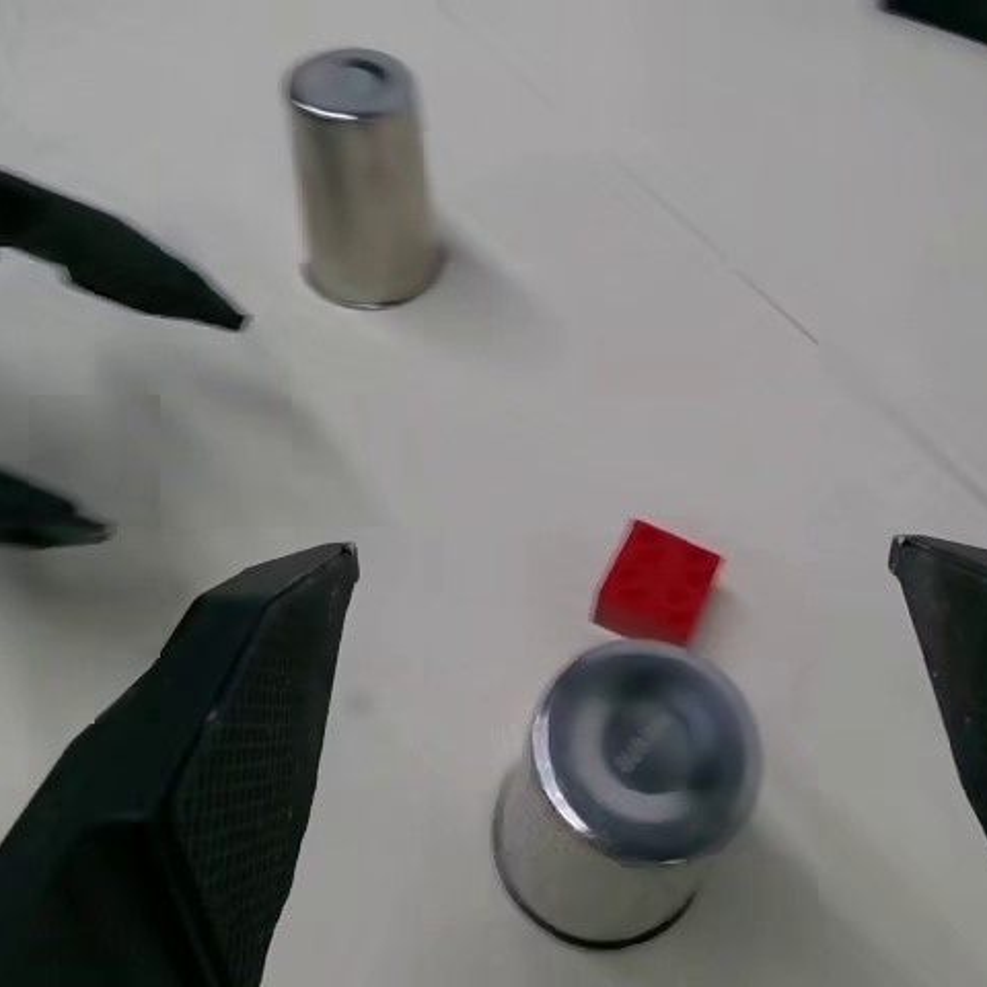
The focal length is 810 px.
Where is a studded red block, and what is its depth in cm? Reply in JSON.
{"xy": [652, 595], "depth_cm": 22.4}
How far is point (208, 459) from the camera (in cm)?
26.7
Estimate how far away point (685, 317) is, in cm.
32.8
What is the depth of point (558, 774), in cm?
15.2
